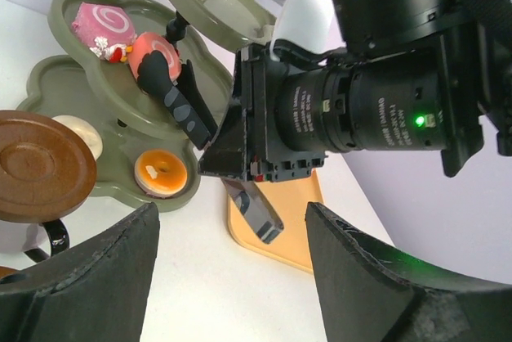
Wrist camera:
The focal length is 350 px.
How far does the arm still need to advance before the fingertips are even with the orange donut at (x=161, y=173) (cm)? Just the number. 20.4
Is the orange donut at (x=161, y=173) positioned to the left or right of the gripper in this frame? left
